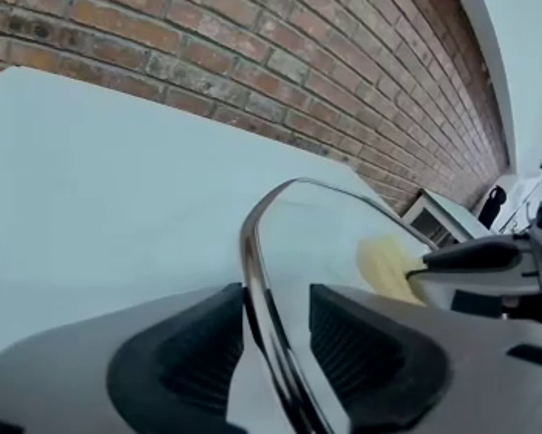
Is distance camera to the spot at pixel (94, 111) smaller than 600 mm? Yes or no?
yes
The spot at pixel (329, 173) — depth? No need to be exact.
21 in
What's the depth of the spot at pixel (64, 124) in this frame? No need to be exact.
8 in
